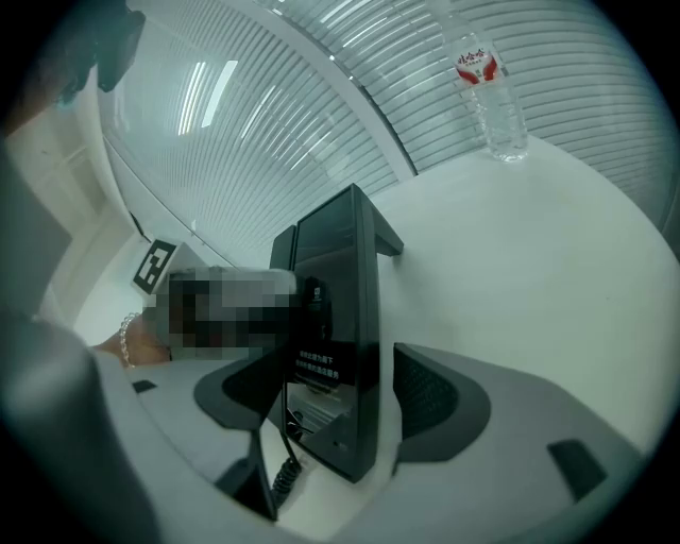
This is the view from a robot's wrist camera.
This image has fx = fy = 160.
Q1. Please tell me the depth of the telephone at (335, 320) as seen from the camera.
A) 0.057 m
B) 0.100 m
C) 0.174 m
A1. B)

Q2. How much is the distance from the telephone at (335, 320) to the spot at (425, 169)?
A) 0.764 m
B) 1.143 m
C) 0.342 m
D) 0.511 m
A2. C)

Q3. The spot at (425, 169) vs the spot at (233, 250): is the first one farther from the camera?
A) No
B) Yes
A3. A)

Q4. Given 2.3 m, is the spot at (202, 250) nearer the camera than that?
A) Yes
B) No
A4. A)

Q5. Tell me the depth offset from the spot at (318, 377) to the spot at (451, 328).
A) 0.026 m
B) 0.013 m
C) 0.006 m
D) 0.003 m
A5. A)

